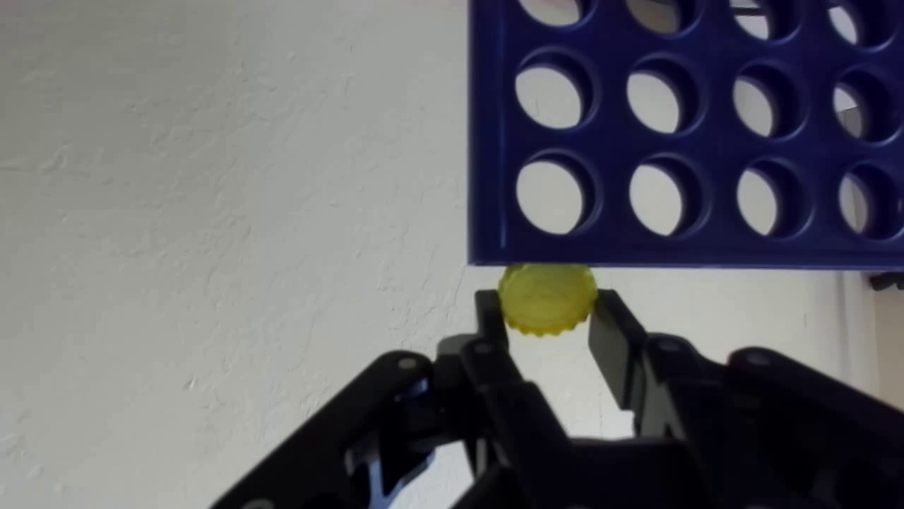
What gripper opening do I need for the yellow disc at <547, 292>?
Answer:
roughly 3.0 cm
